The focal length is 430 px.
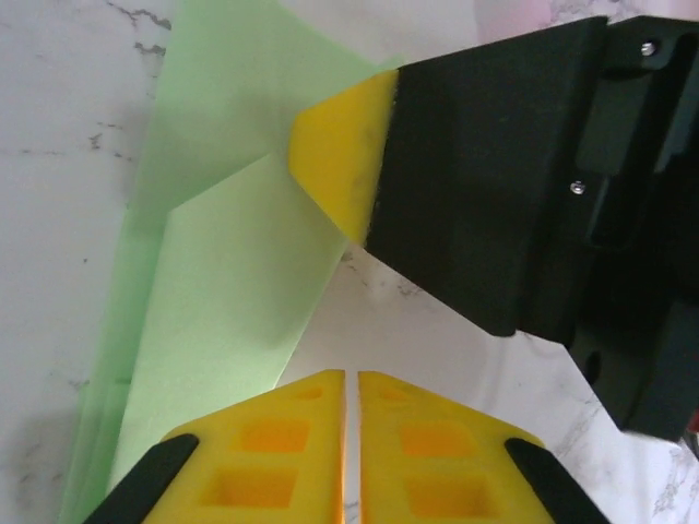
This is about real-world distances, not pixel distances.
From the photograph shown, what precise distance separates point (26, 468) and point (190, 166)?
0.235ft

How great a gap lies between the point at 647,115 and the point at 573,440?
22.7cm

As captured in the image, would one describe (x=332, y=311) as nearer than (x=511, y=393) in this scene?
Yes

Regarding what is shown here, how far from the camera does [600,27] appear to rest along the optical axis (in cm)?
7.1

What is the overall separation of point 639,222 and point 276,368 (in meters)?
0.092

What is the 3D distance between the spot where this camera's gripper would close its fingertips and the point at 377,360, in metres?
0.049

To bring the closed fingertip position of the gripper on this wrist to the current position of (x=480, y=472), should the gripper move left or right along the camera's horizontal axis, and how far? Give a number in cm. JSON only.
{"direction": "right", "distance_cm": 1.7}

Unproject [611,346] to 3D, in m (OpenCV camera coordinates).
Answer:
(0.049, 0.016, 0.078)

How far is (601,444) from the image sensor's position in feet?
0.892

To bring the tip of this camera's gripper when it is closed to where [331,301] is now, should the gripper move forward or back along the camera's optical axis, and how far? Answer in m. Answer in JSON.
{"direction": "forward", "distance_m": 0.035}

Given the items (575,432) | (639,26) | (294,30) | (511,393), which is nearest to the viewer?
(639,26)

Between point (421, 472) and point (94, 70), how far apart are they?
0.320 ft

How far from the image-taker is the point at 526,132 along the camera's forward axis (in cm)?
7.5

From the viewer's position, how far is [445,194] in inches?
3.19

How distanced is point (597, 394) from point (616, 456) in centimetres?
27.5

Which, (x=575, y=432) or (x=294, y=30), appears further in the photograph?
(x=575, y=432)

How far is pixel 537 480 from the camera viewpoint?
0.053 meters

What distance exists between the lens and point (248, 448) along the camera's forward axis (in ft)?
0.223

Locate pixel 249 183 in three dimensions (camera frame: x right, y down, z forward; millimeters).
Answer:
(-26, -20, 111)

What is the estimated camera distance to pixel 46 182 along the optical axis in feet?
0.277

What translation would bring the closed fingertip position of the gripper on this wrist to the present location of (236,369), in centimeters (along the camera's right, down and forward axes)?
(-3.0, -0.1, 1.6)

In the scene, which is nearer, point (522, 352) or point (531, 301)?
point (531, 301)

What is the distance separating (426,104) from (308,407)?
0.192 feet

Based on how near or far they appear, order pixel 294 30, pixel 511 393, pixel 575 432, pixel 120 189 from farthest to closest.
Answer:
pixel 575 432
pixel 511 393
pixel 294 30
pixel 120 189

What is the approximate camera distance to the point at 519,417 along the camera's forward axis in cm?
20.5

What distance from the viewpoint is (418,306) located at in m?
0.155

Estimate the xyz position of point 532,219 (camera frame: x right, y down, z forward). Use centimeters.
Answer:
(3.3, -0.7, 7.7)
